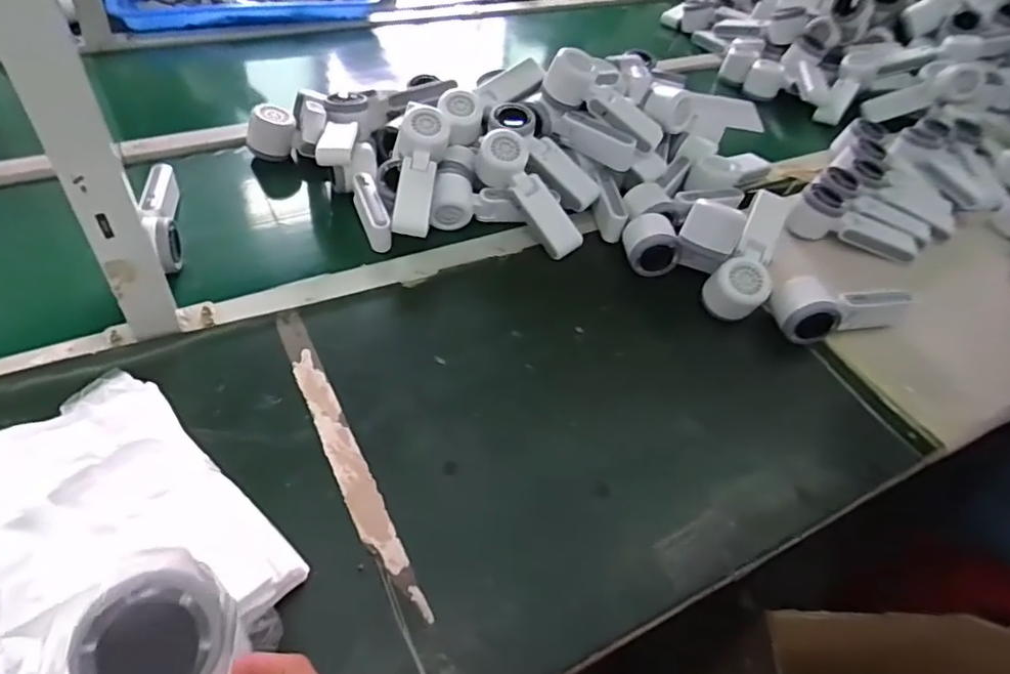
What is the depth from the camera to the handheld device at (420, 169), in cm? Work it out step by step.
Opposite edges: (429, 106), (404, 235)
Real size parallel to the image plane ≈ 15.3 cm
Size in pixels = sqrt((429 - 404)^2 + (235 - 106)^2) = 131 px
Focal length ≈ 590 px
Depth = focal length * real size / size in pixels = 590 * 15.3 / 131 = 68.9 cm
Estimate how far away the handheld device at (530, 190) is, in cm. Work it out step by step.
Opposite edges: (487, 133), (561, 258)
Real size parallel to the image plane ≈ 17.6 cm
Size in pixels = sqrt((561 - 487)^2 + (258 - 133)^2) = 145 px
Depth = focal length * real size / size in pixels = 590 * 17.6 / 145 = 71.6 cm
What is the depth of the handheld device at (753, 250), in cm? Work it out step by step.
Opposite edges: (788, 198), (719, 319)
Real size parallel to the image plane ≈ 15.6 cm
Size in pixels = sqrt((788 - 719)^2 + (319 - 198)^2) = 139 px
Depth = focal length * real size / size in pixels = 590 * 15.6 / 139 = 66.2 cm
